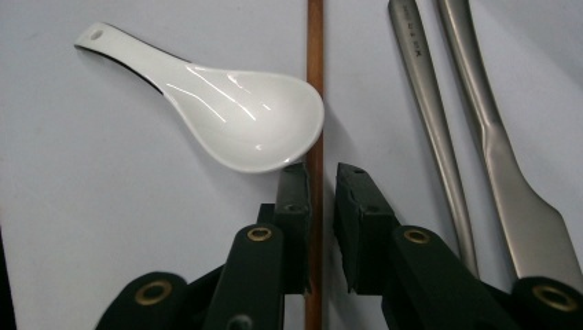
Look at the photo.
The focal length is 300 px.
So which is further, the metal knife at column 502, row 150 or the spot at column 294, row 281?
The metal knife at column 502, row 150
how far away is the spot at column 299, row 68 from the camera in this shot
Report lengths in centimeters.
13.3 centimeters
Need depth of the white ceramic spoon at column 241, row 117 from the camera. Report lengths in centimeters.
11.5 centimeters
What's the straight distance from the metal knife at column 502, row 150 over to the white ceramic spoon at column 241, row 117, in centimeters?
9.8 centimeters
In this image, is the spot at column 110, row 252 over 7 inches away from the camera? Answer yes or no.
No
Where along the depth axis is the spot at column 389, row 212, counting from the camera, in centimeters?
6.9 centimeters
